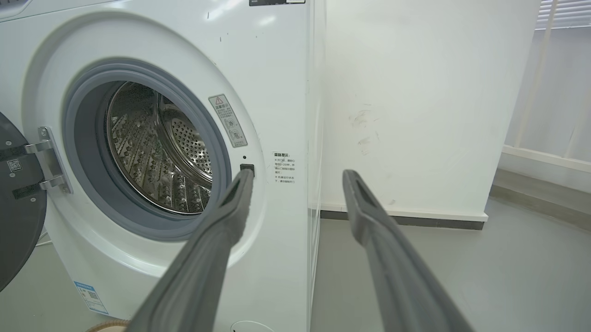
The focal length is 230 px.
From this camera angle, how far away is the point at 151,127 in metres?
0.766

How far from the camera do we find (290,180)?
0.341 meters

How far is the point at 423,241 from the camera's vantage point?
0.889 metres

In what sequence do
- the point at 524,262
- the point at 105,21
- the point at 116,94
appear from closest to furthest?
1. the point at 105,21
2. the point at 116,94
3. the point at 524,262

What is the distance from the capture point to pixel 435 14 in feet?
2.375

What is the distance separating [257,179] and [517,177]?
1.611 m

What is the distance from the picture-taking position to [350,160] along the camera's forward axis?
3.128 ft

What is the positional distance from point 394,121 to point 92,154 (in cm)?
91.5

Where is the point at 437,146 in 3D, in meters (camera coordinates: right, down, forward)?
(0.553, -0.069, 0.861)

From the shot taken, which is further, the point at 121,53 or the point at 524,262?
the point at 524,262

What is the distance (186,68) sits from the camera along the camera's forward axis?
325 millimetres

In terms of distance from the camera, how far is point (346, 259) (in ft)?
2.704

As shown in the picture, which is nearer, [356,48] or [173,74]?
[173,74]

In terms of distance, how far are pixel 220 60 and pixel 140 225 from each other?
1.263 feet

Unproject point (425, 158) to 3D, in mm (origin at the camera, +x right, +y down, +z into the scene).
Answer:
(519, -25, 884)

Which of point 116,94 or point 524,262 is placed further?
point 524,262

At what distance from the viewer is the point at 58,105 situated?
15.49 inches

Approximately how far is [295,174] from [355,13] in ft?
2.393

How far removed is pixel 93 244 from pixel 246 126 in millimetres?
463

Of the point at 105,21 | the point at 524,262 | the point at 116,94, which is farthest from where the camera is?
the point at 524,262

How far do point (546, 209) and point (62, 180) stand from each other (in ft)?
5.871

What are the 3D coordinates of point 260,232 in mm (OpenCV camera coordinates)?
(-57, 116, 385)

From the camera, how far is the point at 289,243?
38.4 centimetres
